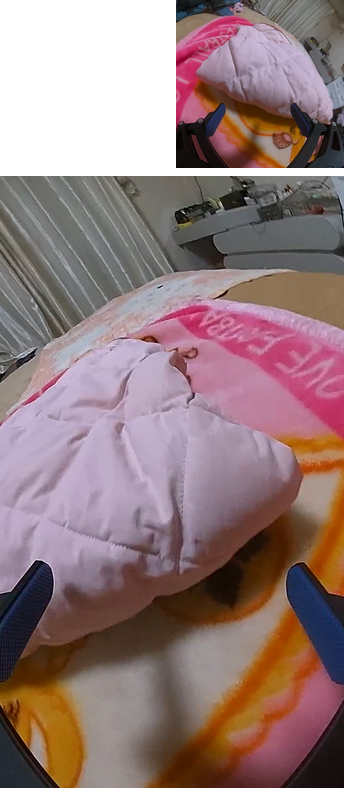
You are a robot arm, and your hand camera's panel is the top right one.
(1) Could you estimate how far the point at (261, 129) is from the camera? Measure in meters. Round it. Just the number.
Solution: 0.15
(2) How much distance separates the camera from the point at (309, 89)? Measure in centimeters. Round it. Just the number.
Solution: 14
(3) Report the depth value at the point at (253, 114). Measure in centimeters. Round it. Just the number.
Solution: 16
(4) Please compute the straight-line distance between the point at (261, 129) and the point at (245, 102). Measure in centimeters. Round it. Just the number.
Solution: 8
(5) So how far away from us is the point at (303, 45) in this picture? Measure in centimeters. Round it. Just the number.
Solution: 236
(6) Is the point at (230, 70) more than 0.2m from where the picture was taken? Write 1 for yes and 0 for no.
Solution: 0
